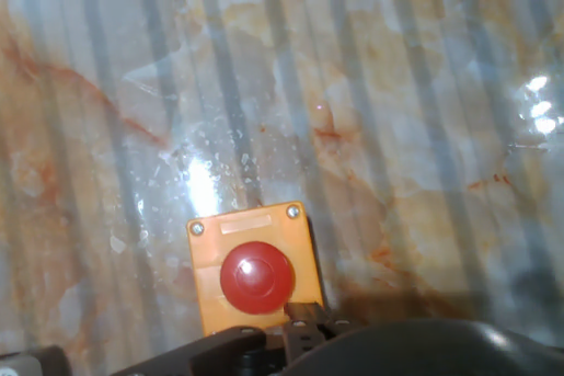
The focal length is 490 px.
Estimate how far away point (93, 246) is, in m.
0.366
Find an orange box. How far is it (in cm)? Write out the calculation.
Location: (271, 273)
Opposite edges: (195, 279), (314, 258)
Size in the image = sqrt((314 - 195)**2 + (279 - 258)**2) = 121 px
True size ~ 7.1 cm
Distance = focal length * true size / size in the image = 490 * 7.1 / 121 = 28.8 cm
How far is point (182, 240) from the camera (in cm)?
36.1
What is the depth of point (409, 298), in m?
0.344
